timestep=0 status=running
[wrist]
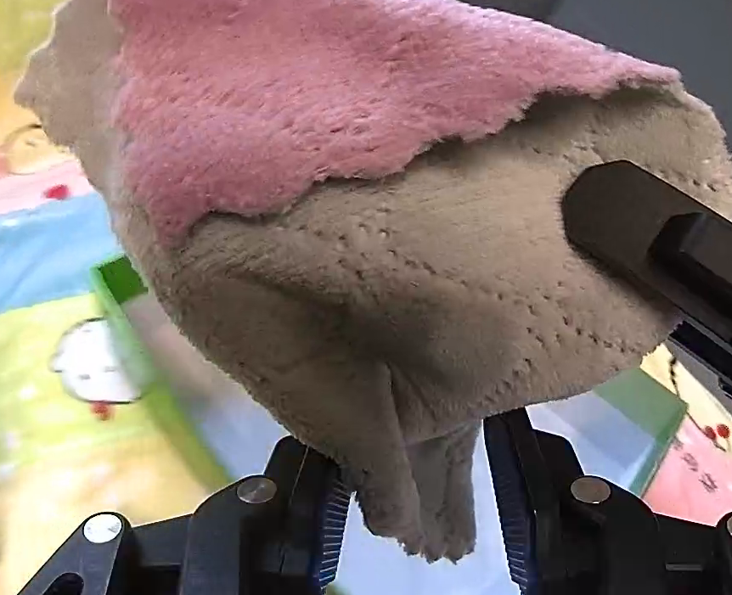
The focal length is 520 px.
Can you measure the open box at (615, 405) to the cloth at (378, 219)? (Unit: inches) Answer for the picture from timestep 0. 10.1
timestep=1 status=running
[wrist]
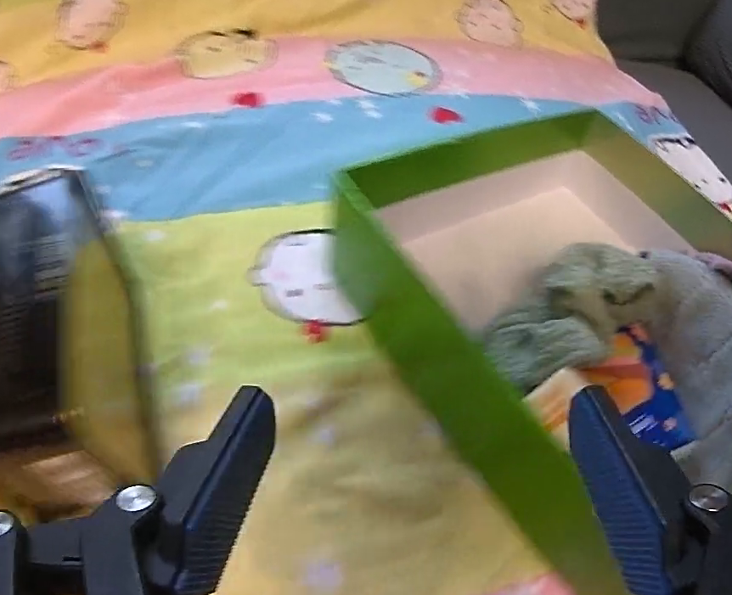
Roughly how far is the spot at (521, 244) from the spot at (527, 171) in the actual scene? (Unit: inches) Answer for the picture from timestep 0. 0.5
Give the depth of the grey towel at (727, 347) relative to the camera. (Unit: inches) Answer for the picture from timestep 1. 7.9
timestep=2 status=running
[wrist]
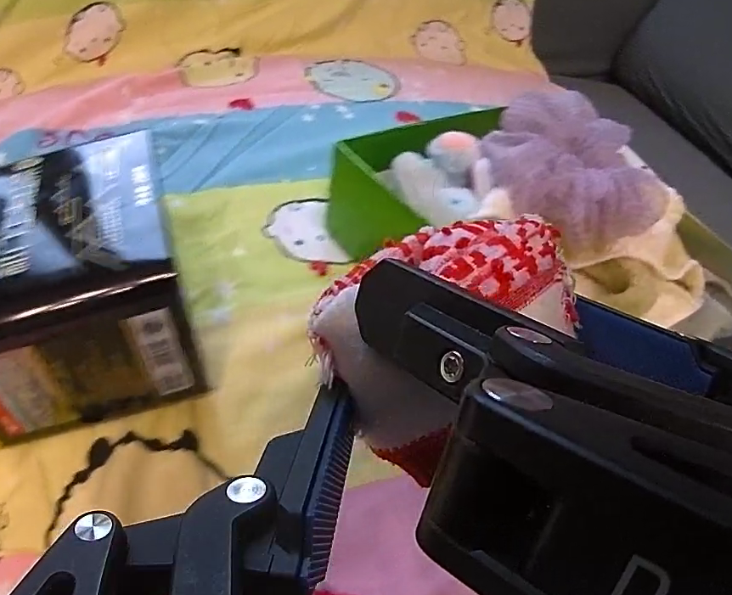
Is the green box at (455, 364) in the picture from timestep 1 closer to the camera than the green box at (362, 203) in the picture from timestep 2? Yes.
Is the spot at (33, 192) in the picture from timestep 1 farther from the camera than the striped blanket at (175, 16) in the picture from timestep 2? No.
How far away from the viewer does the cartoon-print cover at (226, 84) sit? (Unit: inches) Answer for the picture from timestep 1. 15.6
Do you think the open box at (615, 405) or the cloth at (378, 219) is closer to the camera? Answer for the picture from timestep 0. cloth
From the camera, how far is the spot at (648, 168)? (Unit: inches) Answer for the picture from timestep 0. 3.1
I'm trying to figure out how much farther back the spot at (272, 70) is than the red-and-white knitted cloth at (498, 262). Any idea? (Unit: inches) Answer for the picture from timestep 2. 15.5
